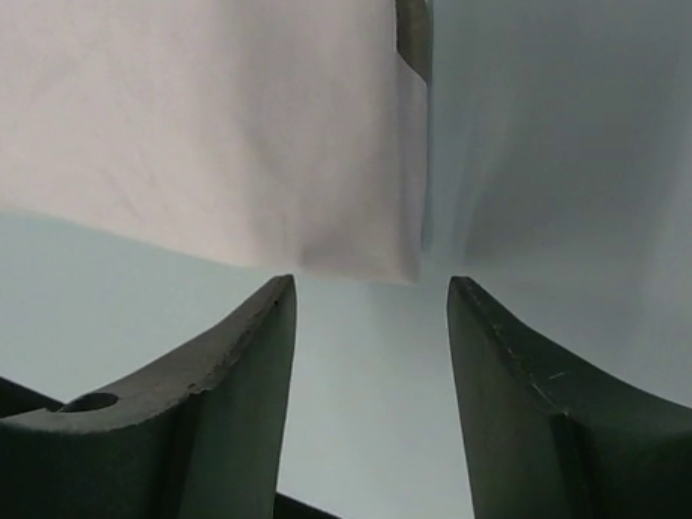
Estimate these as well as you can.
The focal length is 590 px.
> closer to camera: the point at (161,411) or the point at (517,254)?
The point at (161,411)
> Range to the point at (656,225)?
Roughly 124 mm
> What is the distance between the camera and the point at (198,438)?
Roughly 79 mm
